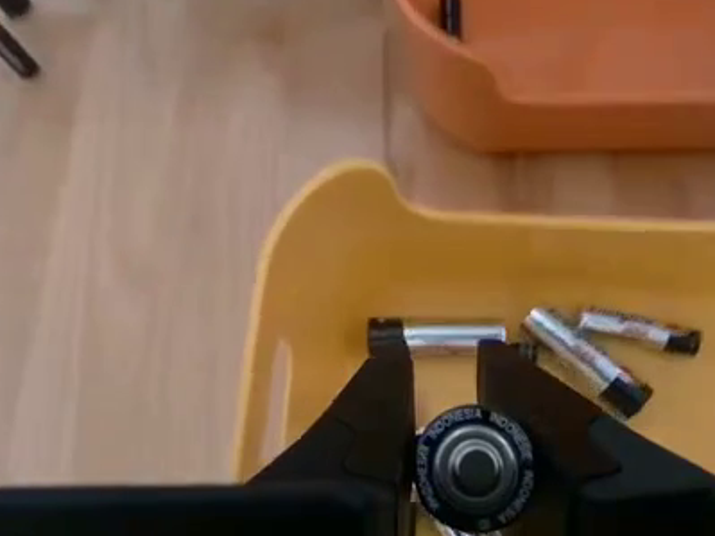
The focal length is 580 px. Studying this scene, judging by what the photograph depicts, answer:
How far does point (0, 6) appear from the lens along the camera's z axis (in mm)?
290

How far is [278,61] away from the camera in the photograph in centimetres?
27.8

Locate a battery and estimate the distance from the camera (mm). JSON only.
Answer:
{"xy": [475, 465], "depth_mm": 66}

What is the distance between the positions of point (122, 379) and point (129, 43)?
6.48 inches

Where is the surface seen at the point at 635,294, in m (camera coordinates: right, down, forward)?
(0.104, 0.010, 0.211)

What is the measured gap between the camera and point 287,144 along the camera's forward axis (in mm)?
262

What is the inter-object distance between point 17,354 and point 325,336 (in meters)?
0.131

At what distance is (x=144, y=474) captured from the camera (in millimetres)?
217

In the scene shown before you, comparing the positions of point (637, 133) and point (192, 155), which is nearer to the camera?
point (637, 133)

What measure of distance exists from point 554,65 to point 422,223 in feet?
0.416

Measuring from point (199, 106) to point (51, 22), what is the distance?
3.82 inches

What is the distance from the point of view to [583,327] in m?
0.210

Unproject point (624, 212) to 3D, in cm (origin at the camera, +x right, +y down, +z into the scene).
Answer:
(11.2, -2.3, 23.7)

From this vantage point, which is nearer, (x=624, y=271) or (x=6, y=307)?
(x=624, y=271)

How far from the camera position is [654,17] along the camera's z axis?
26.4cm

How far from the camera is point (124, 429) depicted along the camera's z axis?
8.79 inches

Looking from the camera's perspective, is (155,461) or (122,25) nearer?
(155,461)

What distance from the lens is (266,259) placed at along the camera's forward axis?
0.485 feet
